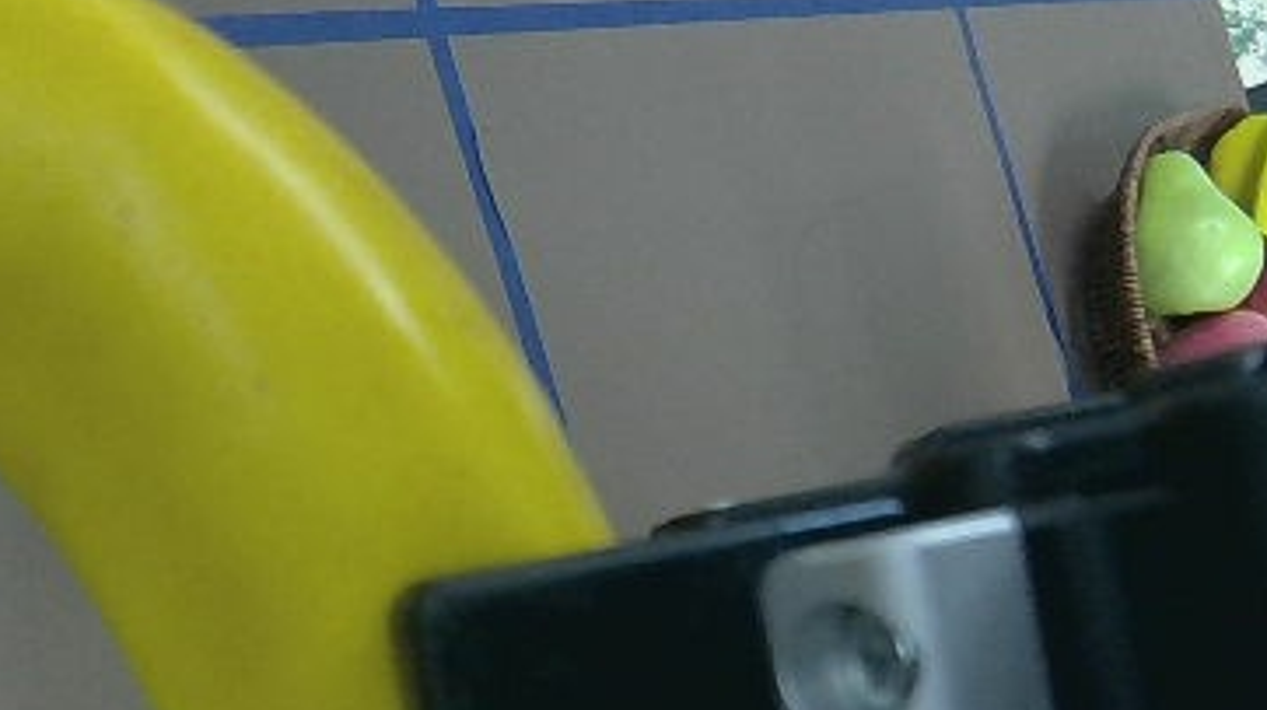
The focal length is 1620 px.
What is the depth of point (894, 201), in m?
0.74
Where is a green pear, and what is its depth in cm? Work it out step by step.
Position in the image: (1195, 236)
Endpoints: (1198, 166), (1198, 313)
Size in pixels = 313 − 166 = 147 px
True size ≈ 7.8 cm
Distance from the camera = focal length × true size / size in pixels = 1620 × 7.8 / 147 = 86.0 cm
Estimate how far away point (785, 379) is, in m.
0.66
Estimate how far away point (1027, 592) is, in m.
0.10
